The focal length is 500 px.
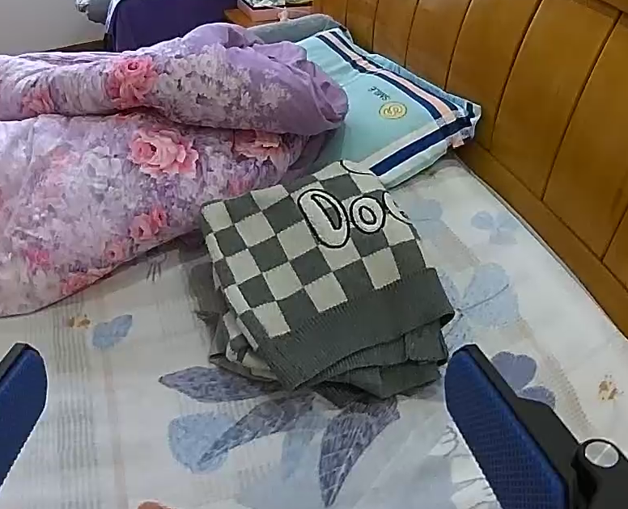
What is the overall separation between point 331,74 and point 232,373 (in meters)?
0.826

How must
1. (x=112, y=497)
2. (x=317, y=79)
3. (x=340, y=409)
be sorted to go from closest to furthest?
1. (x=112, y=497)
2. (x=340, y=409)
3. (x=317, y=79)

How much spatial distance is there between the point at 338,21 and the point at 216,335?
1.133 meters

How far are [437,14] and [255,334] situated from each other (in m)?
0.849

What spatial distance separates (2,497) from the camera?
0.484 meters

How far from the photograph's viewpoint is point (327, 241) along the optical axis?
70.9 cm

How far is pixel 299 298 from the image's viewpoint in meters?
0.679

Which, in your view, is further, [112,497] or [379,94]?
[379,94]

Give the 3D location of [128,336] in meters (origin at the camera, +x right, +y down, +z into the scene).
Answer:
(-0.274, 0.127, 0.707)

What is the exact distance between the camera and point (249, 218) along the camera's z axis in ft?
2.435

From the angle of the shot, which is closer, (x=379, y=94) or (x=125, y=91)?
(x=125, y=91)

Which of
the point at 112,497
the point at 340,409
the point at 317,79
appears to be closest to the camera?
the point at 112,497

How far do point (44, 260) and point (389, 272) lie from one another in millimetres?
523

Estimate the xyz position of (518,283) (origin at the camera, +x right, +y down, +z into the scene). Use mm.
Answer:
(353, 55, 814)

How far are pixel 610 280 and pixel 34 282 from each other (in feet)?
3.096

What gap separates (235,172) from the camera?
829 millimetres

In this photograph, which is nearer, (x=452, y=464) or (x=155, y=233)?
(x=452, y=464)

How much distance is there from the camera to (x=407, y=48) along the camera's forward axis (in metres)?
1.167

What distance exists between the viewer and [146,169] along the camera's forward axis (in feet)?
2.529

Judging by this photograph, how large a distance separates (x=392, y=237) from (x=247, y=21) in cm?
147.8

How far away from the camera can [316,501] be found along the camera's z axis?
551 millimetres

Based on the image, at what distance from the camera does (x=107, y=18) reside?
6.264ft

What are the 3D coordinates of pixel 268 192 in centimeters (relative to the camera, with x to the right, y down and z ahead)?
(-6.9, -9.4, 75.7)
